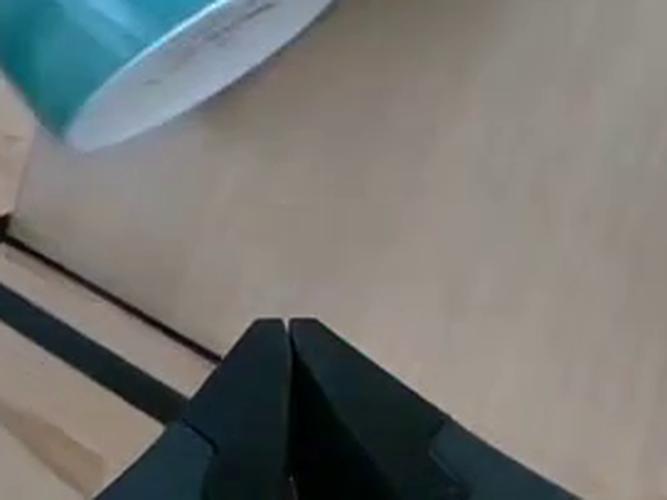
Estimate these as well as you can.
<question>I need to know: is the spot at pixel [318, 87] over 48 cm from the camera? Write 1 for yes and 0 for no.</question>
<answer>0</answer>
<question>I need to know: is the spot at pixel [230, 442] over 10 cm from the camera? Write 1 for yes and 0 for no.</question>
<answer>0</answer>
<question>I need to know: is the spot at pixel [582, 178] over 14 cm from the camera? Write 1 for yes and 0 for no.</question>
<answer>1</answer>
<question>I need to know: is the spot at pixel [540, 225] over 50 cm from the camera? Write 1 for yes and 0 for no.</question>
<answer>0</answer>
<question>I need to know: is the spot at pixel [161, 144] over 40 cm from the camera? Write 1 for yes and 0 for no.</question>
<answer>0</answer>
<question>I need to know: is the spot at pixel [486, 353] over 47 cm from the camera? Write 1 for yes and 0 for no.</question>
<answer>0</answer>
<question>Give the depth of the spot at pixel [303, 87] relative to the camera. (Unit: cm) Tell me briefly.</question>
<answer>Depth: 21.2 cm.</answer>
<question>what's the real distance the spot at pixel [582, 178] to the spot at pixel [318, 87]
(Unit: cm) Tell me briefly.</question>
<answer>Approximately 6.8 cm.</answer>
